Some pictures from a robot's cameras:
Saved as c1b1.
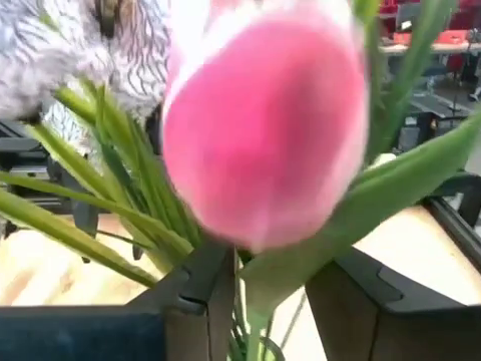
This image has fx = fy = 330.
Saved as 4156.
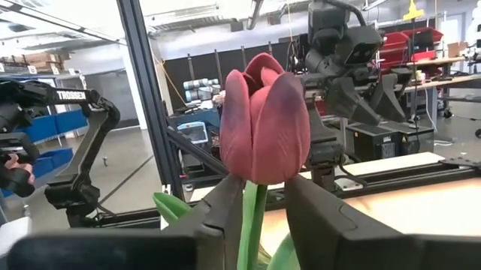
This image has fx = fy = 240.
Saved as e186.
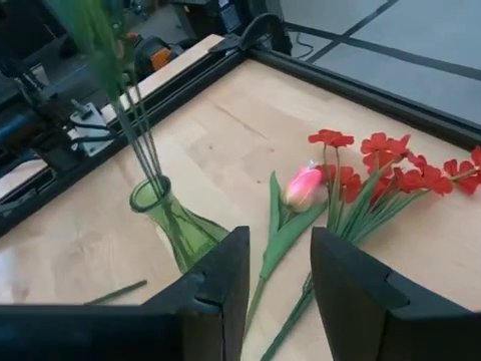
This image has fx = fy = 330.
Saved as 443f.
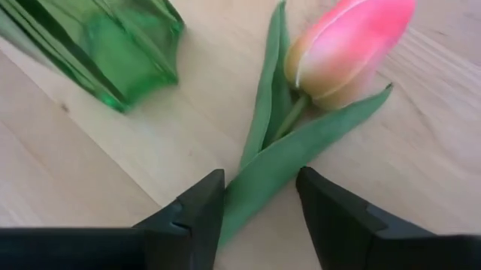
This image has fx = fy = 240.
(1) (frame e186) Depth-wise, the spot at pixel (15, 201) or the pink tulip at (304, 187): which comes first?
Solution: That would be the pink tulip at (304, 187).
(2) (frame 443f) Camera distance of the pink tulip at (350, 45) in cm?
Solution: Depth: 8.7 cm.
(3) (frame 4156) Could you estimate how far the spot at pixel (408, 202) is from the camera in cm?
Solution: Roughly 52.1 cm.
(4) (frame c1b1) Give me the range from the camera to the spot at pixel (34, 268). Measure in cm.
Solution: It's about 42.2 cm away.
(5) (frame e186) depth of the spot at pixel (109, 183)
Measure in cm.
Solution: That's 51.5 cm.
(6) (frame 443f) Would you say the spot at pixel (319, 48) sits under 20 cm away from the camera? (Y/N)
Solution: Y
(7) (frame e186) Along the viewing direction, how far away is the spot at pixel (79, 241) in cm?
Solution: It's about 45.3 cm away.
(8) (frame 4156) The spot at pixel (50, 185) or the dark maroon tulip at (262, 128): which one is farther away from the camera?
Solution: Looks like the spot at pixel (50, 185).
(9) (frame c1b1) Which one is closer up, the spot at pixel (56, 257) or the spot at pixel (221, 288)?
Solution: The spot at pixel (221, 288) is closer to the camera.
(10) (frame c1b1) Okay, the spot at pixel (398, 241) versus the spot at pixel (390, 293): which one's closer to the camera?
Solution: the spot at pixel (390, 293)
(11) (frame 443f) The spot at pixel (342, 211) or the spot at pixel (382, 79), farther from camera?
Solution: The spot at pixel (382, 79) is more distant.
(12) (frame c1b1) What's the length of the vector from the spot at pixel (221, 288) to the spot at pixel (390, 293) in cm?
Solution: It comes to 3.6 cm.
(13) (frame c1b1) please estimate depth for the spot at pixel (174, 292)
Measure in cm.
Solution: Around 6.1 cm.
